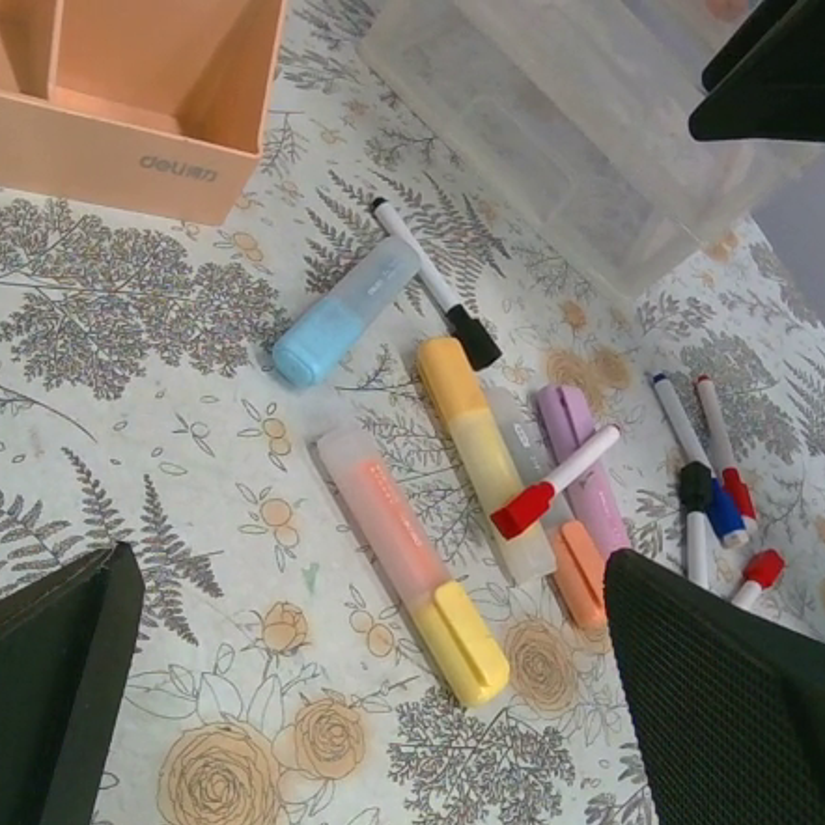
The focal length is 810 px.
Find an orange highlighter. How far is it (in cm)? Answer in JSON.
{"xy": [471, 661], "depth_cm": 29.3}
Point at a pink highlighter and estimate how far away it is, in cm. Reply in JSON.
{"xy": [564, 405], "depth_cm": 40.1}
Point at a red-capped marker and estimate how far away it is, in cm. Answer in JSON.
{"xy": [762, 570], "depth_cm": 43.7}
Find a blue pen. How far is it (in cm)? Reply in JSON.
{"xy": [312, 346], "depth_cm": 32.3}
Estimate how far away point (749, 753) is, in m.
0.09
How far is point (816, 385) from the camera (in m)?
0.62
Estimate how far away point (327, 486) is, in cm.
31.8
